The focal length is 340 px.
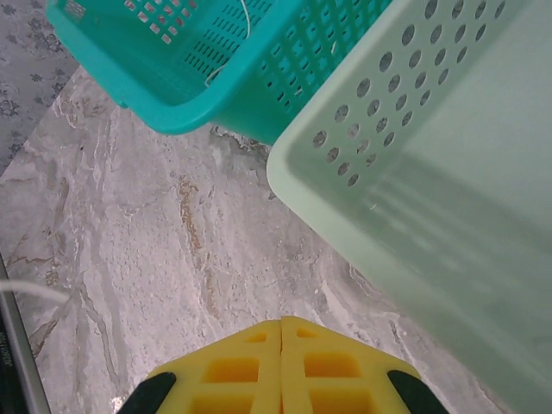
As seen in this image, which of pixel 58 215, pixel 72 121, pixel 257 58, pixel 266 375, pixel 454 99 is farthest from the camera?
pixel 72 121

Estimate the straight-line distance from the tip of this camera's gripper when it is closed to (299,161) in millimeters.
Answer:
76

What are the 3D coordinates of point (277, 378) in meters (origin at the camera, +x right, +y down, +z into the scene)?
(0.000, 0.032, 0.062)

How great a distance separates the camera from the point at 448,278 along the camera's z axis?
0.549ft

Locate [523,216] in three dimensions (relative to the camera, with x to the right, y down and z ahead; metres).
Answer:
(0.119, 0.005, 0.160)

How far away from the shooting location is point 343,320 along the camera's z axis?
0.616 feet

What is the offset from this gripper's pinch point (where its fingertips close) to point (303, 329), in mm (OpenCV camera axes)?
(5, -5, -10)

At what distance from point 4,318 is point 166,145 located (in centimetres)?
25.2

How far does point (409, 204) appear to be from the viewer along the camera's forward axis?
0.19 metres

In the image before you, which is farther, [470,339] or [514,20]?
[514,20]

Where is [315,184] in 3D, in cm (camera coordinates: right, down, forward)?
(1.8, -1.1, 15.7)

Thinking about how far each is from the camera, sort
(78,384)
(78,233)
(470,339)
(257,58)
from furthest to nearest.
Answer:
(78,233) > (78,384) > (257,58) > (470,339)

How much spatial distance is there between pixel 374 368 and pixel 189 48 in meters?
0.35

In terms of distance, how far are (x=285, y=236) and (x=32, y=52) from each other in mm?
491

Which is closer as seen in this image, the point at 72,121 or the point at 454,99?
the point at 454,99

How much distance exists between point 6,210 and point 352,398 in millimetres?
514

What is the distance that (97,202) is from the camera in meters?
0.34

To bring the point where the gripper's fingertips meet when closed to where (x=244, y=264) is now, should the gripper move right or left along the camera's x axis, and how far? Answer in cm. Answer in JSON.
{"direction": "left", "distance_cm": 2.3}

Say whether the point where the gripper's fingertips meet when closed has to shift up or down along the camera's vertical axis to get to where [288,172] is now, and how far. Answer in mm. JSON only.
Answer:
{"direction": "up", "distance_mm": 50}

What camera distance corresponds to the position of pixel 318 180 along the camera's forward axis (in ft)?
0.53

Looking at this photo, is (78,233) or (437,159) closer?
(437,159)

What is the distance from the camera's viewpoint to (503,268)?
0.16 m

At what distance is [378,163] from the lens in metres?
0.19

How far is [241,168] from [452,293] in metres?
0.16

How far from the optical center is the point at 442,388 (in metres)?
0.16

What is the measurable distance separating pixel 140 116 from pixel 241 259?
4.55 inches

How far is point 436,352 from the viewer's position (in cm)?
16.2
